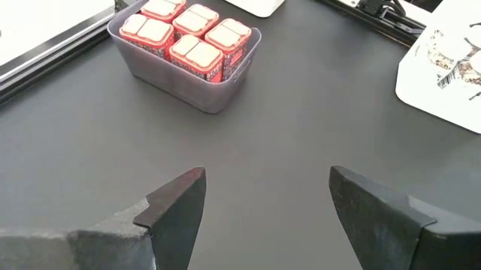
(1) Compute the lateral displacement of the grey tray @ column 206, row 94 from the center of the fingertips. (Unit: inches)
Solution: 2.4 in to the left to line up with the grey tray @ column 206, row 94.
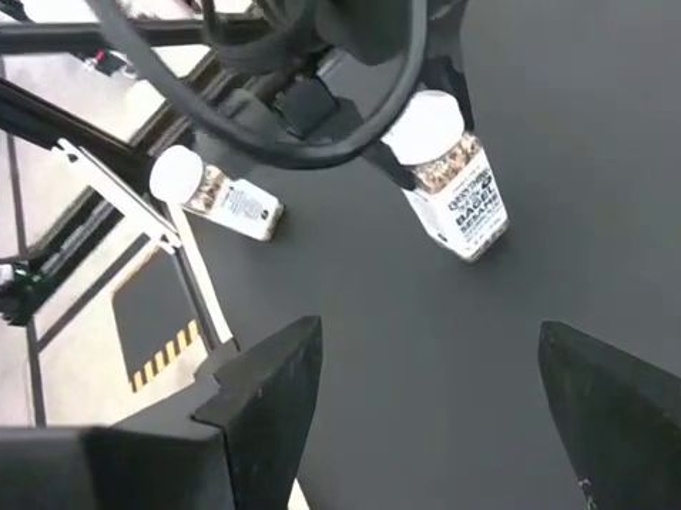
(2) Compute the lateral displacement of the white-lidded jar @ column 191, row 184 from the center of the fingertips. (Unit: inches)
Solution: 6.4 in to the left to line up with the white-lidded jar @ column 191, row 184.
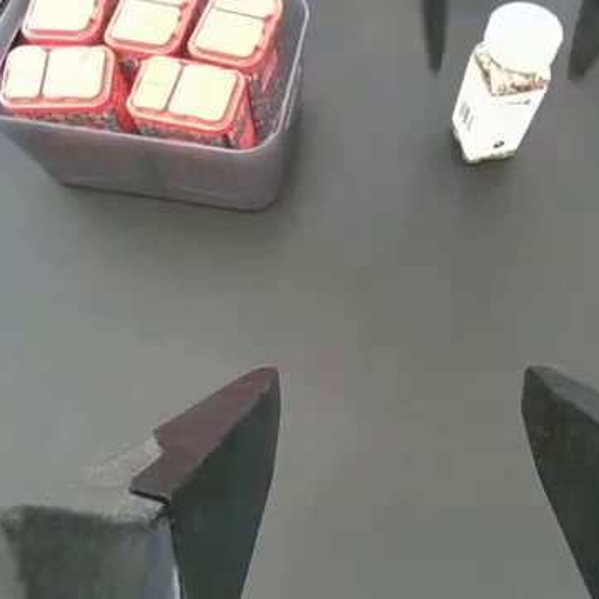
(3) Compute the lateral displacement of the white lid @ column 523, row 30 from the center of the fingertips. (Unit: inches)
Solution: 3.7 in to the right to line up with the white lid @ column 523, row 30.
